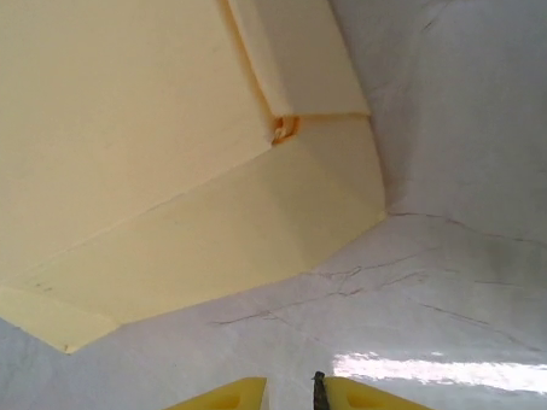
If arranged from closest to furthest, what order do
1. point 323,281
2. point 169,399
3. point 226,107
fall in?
point 226,107 → point 323,281 → point 169,399

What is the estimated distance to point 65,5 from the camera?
11.5 cm

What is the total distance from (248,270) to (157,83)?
52 mm

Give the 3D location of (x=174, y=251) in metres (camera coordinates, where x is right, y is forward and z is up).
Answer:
(-0.026, 0.125, -0.012)

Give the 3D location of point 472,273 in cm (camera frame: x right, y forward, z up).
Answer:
(4.9, 11.4, -1.7)

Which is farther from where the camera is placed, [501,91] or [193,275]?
[193,275]

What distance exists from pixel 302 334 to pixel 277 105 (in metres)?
0.08

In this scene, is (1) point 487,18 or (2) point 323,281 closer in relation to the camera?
(1) point 487,18

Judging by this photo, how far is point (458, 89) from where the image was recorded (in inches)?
4.30

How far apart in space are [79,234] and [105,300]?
3.7 cm

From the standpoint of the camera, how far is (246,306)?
15.6cm

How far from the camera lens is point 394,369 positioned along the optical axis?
130 mm

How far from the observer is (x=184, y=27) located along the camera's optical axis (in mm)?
97

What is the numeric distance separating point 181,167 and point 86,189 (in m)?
0.04

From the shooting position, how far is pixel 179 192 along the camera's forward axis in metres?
0.11

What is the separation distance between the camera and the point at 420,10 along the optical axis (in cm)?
11.1

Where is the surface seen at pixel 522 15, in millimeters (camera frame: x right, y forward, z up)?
(53, 100, 40)

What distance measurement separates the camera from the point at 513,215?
0.350 feet

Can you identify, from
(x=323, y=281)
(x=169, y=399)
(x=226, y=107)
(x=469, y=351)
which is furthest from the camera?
(x=169, y=399)

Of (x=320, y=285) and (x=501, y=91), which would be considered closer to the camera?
(x=501, y=91)

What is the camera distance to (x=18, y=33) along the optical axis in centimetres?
12.8

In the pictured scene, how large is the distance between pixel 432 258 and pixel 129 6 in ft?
0.30
